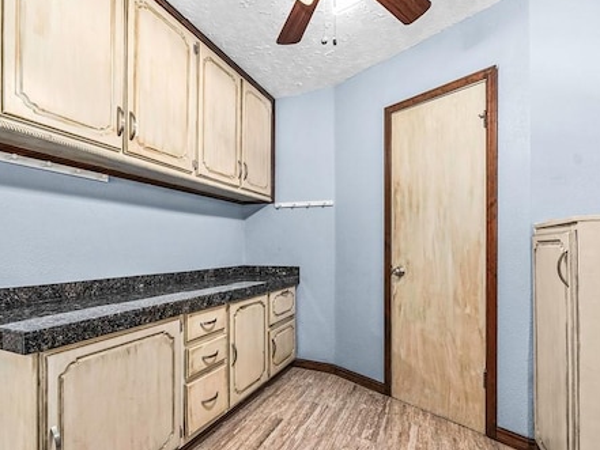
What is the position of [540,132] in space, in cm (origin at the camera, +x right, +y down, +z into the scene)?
(125, -47, 197)

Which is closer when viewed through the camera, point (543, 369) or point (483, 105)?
point (543, 369)

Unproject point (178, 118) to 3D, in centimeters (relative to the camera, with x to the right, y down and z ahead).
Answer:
(-69, -59, 202)

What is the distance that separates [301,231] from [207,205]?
84 cm

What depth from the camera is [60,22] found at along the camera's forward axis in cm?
137

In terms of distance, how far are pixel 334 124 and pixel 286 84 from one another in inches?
20.1

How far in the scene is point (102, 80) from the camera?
1554 millimetres

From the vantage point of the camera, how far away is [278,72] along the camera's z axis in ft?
9.29

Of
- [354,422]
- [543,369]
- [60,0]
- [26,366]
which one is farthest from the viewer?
[354,422]

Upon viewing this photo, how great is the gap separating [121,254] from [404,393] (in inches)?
80.8

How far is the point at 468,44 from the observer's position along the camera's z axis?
2262 millimetres

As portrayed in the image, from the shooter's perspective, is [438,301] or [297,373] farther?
[297,373]

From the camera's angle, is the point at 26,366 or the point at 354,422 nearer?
the point at 26,366

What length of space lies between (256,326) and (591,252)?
1.80 m

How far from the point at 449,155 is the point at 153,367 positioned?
205 cm

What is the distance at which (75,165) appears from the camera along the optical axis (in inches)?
68.9

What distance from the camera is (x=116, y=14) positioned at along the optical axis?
1630mm

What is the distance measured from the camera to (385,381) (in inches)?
99.8

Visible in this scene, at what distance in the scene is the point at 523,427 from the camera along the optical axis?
1879mm

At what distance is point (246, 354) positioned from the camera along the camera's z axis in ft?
7.37

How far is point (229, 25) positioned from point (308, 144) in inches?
47.3

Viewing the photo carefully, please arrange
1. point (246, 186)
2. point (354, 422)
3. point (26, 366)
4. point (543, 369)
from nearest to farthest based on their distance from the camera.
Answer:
1. point (26, 366)
2. point (543, 369)
3. point (354, 422)
4. point (246, 186)

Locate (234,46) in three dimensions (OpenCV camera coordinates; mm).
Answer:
(-444, -1176, 2437)
